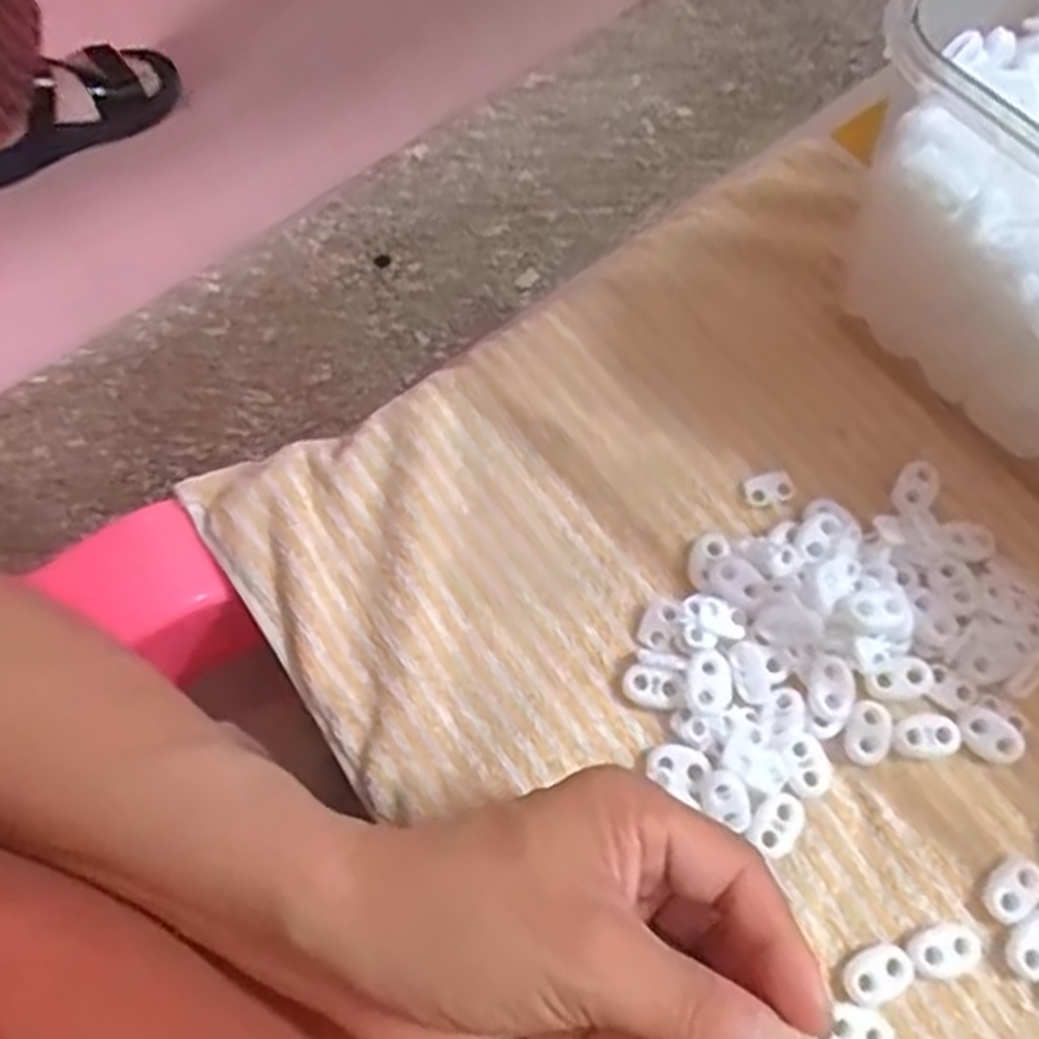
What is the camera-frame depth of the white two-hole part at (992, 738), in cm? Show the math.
Opposite edges: (960, 713), (1020, 757)
Actual span across the view ~ 2.6 cm
Span in the image = sqrt((1020 - 960)**2 + (757 - 713)**2) = 74 px
Focal length ~ 920 px
Distance = focal length * actual span / span in the image = 920 * 2.6 / 74 = 32.3 cm
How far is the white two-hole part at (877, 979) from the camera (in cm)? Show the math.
Opposite edges: (840, 975), (914, 975)
Actual span across the view ~ 2.4 cm
Span in the image = 914 - 840 = 74 px
Distance = focal length * actual span / span in the image = 920 * 2.4 / 74 = 29.8 cm
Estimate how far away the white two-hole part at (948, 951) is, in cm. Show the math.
Opposite edges: (906, 951), (982, 951)
Actual span across the view ~ 2.5 cm
Span in the image = 982 - 906 = 76 px
Distance = focal length * actual span / span in the image = 920 * 2.5 / 76 = 30.3 cm
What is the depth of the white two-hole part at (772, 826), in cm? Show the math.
Opposite edges: (793, 795), (763, 854)
Actual span across the view ~ 2.2 cm
Span in the image = sqrt((793 - 763)**2 + (854 - 795)**2) = 66 px
Distance = focal length * actual span / span in the image = 920 * 2.2 / 66 = 30.7 cm
